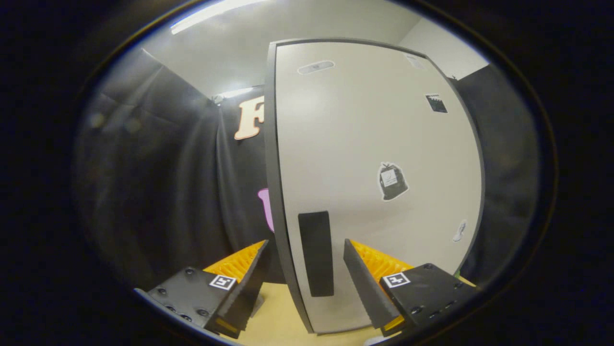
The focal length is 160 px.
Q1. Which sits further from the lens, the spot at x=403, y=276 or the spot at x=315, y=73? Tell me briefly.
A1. The spot at x=315, y=73, I'd say.

